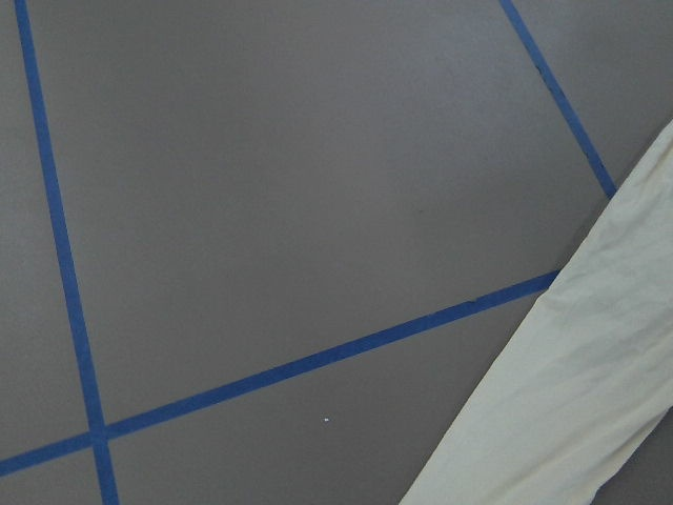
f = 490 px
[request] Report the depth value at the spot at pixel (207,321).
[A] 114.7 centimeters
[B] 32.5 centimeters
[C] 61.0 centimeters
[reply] B
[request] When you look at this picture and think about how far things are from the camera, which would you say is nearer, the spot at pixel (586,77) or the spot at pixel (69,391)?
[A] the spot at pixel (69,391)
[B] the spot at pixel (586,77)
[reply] A
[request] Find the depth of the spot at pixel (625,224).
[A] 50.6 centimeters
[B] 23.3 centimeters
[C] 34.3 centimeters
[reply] C
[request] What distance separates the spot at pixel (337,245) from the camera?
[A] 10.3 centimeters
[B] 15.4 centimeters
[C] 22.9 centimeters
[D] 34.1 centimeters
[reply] D
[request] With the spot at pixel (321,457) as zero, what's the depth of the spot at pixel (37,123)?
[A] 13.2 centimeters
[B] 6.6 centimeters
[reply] B
